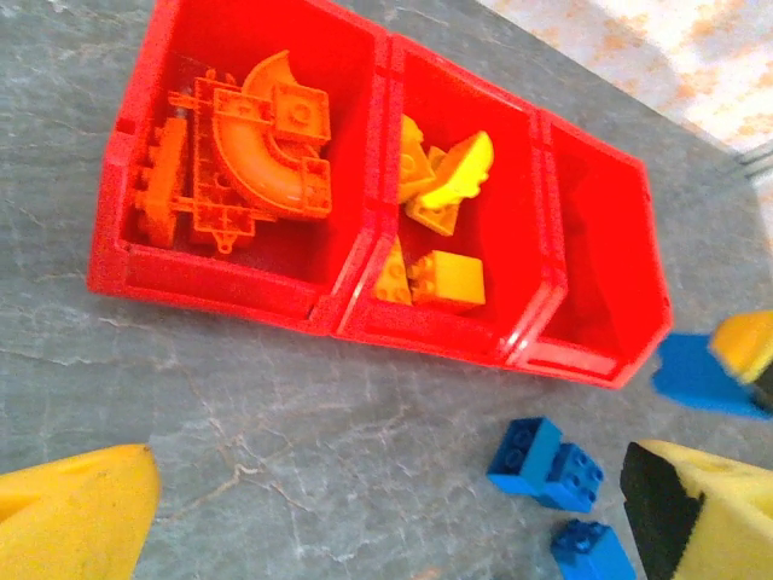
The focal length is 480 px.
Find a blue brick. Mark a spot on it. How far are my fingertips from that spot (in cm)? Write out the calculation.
Where the fingertips would meet: pixel (386, 467), depth ≈ 9.4 cm
Blue brick: pixel (529, 446), depth ≈ 31.3 cm
Ahead = object depth − fingertip depth = 31.3 − 9.4 = 21.9 cm
Right of the fingertips ≈ 9.7 cm
Down from the fingertips ≈ 6.8 cm
Straight-line distance = √(ahead² + right² + down²) = √(21.9² + 9.7² + 6.8²) = 24.9 cm
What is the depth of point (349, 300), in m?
0.251
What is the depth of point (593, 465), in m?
0.315
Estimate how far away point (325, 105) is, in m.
0.278
